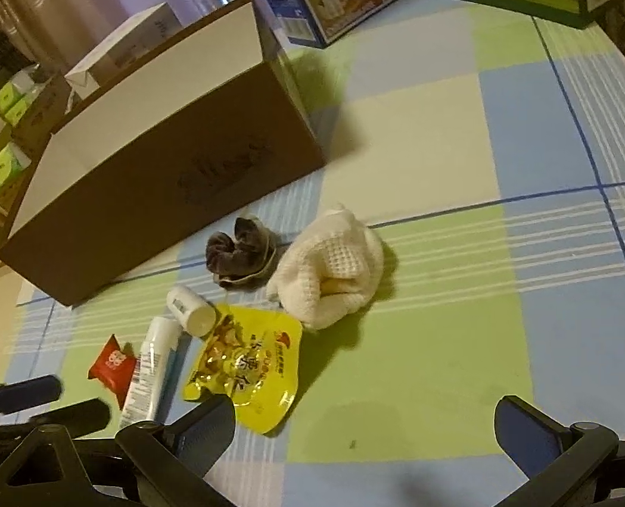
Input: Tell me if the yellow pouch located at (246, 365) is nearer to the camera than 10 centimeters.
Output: No
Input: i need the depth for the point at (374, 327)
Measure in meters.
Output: 0.281 meters
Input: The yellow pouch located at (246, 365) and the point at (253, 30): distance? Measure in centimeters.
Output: 41.9 centimeters
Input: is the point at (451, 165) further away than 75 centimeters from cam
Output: No
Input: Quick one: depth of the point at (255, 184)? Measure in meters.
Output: 0.397 meters
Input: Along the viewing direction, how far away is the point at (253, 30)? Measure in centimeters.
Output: 50.9 centimeters
